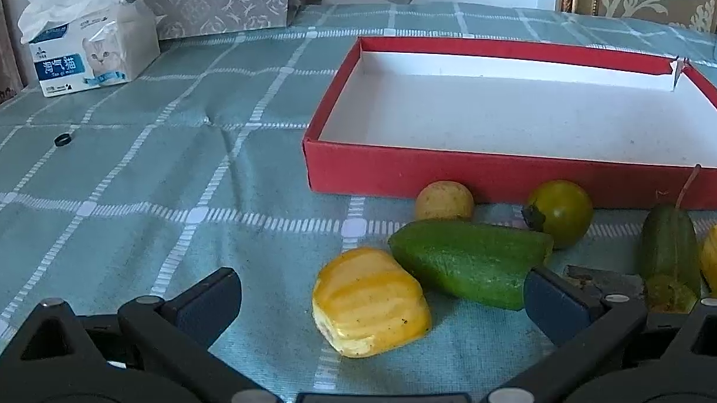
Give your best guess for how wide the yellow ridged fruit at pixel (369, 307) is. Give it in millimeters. 43 millimeters
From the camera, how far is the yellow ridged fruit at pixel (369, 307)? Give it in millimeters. 157 millimeters
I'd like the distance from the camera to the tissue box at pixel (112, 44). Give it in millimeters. 373 millimeters
